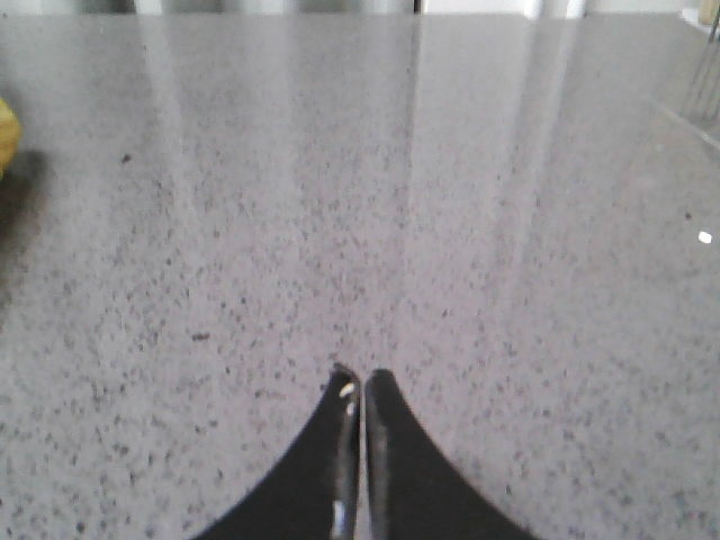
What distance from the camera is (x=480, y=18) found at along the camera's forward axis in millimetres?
619

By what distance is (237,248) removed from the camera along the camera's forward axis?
0.791 feet

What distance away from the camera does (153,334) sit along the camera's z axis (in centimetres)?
19.7

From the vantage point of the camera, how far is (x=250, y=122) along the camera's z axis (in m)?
0.359

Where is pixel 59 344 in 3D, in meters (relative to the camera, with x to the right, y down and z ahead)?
(-0.105, 0.030, 0.191)

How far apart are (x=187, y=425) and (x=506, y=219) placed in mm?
173

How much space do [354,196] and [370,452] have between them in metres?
0.208

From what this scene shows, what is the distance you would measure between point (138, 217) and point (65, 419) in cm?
11.6

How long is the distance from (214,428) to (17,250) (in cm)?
13.6

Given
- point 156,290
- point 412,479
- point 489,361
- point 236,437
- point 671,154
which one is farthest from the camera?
point 671,154

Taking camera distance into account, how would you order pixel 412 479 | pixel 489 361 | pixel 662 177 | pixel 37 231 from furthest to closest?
pixel 662 177
pixel 37 231
pixel 489 361
pixel 412 479

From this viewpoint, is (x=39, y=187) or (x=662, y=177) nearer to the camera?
(x=39, y=187)

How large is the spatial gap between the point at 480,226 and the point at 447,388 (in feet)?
0.342

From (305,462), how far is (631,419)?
0.132 metres

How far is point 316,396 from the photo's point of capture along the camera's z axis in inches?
6.90

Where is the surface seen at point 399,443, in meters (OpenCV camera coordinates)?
(0.005, 0.028, 0.083)

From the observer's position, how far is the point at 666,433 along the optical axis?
0.168 meters

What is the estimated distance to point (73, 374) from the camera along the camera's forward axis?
18.0 cm

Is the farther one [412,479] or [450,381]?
[450,381]

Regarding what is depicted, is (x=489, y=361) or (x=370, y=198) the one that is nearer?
(x=489, y=361)

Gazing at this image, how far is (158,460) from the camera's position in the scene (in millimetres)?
156

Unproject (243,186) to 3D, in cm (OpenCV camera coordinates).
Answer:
(-6.3, -3.8, 28.7)

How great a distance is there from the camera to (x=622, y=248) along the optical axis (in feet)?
0.819
